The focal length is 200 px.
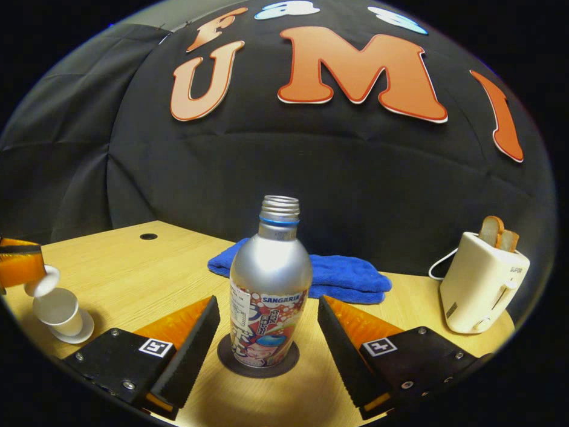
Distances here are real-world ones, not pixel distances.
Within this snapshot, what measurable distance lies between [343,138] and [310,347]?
347 millimetres

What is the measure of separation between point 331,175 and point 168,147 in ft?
1.430

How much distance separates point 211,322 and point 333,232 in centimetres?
29.7

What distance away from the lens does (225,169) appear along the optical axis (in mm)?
403

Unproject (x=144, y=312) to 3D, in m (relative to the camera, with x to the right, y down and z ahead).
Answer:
(-0.169, 0.139, 0.160)

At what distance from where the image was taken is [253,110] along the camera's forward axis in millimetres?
337

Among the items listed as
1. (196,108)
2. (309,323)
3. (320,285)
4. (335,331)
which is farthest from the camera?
(196,108)

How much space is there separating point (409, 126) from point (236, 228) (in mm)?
431

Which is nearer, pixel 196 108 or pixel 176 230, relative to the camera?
pixel 196 108

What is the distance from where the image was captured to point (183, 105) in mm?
391

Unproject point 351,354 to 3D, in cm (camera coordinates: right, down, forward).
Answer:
(3.6, 7.8, 6.6)

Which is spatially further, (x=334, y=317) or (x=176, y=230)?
(x=176, y=230)

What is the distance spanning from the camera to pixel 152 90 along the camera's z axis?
395 millimetres

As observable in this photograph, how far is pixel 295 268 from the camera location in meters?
0.100

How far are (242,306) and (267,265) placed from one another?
0.114 feet

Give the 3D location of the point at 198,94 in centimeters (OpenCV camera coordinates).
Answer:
(-21.3, -35.4, 37.0)

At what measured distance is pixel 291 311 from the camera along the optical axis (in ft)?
0.335

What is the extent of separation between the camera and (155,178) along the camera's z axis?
1.551ft

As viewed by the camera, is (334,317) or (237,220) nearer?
(334,317)

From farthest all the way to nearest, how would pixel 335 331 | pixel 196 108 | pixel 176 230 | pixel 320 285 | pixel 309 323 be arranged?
pixel 176 230
pixel 196 108
pixel 320 285
pixel 309 323
pixel 335 331

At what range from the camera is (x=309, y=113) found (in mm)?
303

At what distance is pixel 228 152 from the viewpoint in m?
0.387

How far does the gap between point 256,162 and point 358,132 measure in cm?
20.7
